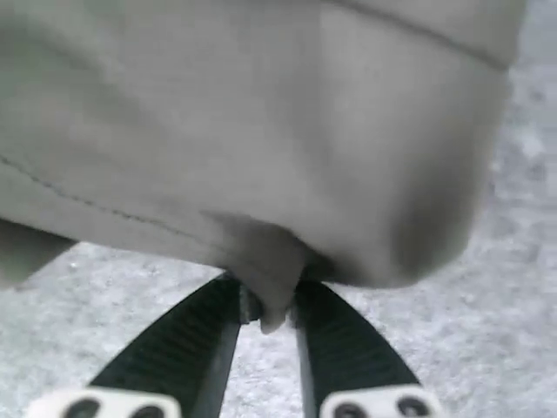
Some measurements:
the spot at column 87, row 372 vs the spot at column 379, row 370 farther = spot at column 87, row 372
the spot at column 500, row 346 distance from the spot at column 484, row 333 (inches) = 0.3
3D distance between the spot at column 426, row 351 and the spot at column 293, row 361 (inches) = 1.8
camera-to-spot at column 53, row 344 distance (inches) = 5.6
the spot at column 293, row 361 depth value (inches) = 5.4
